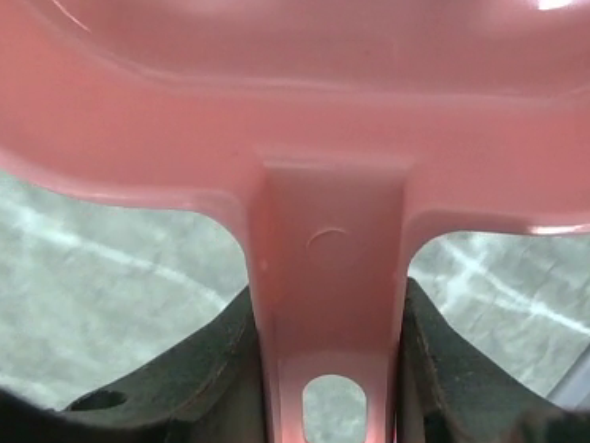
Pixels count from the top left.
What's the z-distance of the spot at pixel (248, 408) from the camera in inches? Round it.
4 in
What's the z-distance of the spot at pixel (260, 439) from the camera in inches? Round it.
4 in
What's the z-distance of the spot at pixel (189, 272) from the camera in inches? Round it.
8 in
